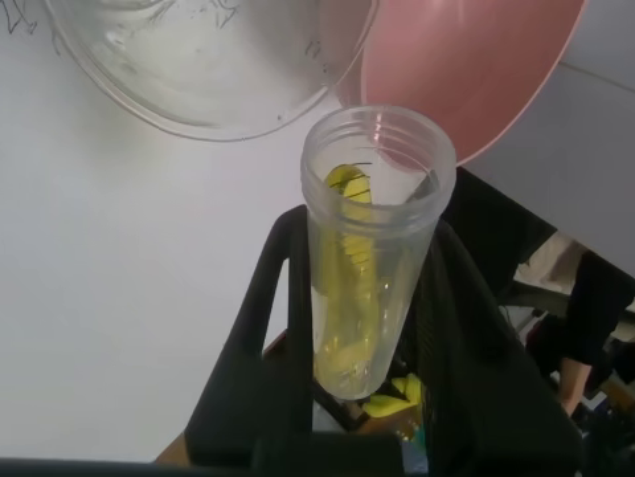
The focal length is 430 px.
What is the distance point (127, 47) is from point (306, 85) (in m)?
0.098

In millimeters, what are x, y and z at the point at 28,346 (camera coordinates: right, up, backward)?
(-162, -61, -241)

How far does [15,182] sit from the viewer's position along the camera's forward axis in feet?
0.613

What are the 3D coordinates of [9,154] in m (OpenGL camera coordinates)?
(-0.128, 0.035, -0.179)

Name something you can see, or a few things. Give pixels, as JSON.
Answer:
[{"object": "yellow tube", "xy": [367, 252]}]

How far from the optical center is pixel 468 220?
87.4 cm

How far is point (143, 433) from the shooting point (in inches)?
14.16

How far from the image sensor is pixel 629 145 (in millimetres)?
393

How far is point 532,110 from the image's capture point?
0.479 m

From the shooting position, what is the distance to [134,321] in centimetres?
27.7

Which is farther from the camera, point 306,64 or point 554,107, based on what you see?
point 554,107

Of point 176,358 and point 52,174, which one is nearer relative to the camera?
point 52,174

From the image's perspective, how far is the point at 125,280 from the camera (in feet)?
0.832

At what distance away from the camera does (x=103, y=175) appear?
208 millimetres

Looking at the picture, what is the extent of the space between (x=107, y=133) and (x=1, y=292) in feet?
0.320

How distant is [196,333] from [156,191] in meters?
0.132

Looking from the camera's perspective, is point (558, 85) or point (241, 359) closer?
point (241, 359)

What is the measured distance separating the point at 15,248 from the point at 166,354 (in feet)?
0.463
